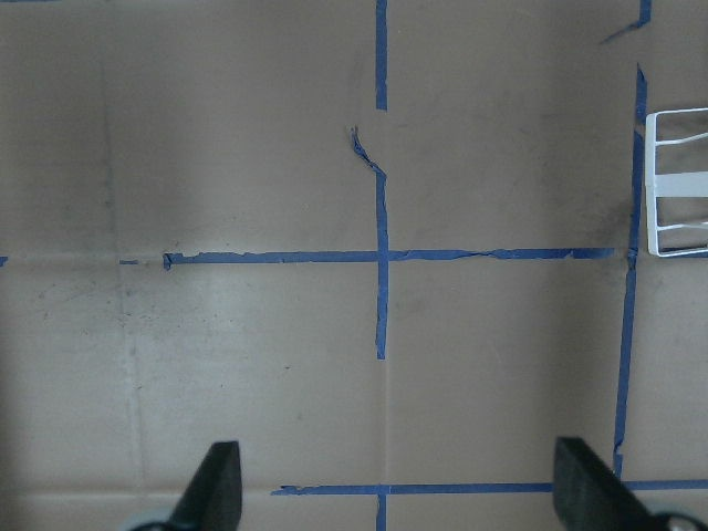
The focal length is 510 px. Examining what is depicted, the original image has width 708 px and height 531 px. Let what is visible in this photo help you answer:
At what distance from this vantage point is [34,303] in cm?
48.8

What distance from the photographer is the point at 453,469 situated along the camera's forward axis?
51.4cm

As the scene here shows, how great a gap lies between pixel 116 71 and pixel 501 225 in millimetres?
378

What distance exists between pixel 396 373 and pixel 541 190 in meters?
0.221

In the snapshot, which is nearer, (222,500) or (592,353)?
(222,500)

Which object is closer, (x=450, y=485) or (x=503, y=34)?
(x=503, y=34)

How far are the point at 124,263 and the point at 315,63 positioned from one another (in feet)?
0.845

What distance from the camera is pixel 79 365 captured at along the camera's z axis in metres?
0.497

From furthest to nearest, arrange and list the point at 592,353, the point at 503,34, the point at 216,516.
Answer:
the point at 592,353 > the point at 503,34 > the point at 216,516

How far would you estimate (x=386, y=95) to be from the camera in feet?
1.519

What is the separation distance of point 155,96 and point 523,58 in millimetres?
334

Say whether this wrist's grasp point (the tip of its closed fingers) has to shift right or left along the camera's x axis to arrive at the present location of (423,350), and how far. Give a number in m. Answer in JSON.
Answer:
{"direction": "right", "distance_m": 0.050}

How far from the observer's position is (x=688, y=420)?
508 millimetres

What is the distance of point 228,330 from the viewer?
49.3 centimetres

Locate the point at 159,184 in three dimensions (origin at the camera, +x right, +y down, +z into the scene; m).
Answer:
(-0.185, -0.072, 0.473)

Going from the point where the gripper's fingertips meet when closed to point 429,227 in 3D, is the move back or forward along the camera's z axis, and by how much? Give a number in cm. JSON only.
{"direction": "forward", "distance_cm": 32.1}

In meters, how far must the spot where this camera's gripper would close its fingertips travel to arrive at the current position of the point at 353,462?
0.381

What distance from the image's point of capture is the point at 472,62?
1.508 ft

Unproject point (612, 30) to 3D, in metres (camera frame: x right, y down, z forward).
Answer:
(0.226, -0.208, 0.456)

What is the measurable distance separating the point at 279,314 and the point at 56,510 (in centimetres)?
31.0

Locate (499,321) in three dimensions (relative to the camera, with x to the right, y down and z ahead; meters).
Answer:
(0.134, 0.057, 0.493)

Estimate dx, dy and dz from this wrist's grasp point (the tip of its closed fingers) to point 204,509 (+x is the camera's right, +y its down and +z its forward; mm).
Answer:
(-45, -6, -48)

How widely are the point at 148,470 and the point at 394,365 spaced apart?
0.269 meters

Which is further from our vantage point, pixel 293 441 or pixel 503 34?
pixel 293 441

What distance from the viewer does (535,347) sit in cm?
49.7

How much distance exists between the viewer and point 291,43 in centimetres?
45.6

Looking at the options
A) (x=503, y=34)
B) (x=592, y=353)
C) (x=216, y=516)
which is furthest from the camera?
(x=592, y=353)
